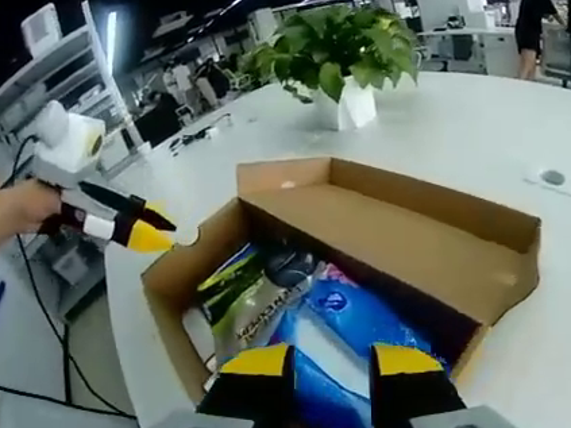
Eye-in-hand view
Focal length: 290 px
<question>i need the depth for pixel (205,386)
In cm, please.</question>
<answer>About 18.1 cm</answer>
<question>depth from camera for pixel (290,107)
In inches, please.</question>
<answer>About 39.1 in</answer>
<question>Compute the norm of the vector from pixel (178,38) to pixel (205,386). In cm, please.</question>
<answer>About 713.4 cm</answer>
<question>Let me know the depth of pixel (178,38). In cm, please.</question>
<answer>About 538.2 cm</answer>
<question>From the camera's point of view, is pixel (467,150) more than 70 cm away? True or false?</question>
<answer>False</answer>
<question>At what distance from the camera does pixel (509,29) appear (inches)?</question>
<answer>About 75.4 in</answer>
